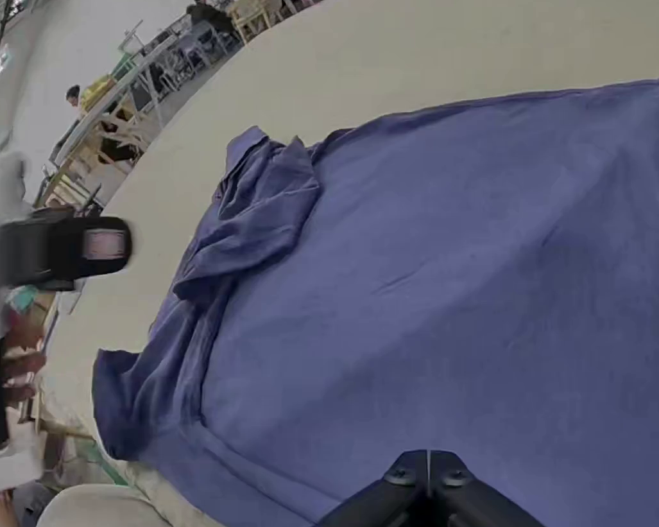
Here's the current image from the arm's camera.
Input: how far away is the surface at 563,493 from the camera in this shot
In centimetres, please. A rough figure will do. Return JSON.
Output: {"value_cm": 12}
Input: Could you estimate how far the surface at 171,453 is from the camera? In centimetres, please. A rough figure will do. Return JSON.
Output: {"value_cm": 27}
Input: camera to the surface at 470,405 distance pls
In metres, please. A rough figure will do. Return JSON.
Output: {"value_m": 0.17}
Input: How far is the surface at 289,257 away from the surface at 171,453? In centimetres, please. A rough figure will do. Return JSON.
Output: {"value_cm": 20}
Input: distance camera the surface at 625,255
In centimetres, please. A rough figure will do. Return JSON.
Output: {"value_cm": 16}
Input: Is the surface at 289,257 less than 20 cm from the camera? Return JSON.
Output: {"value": false}
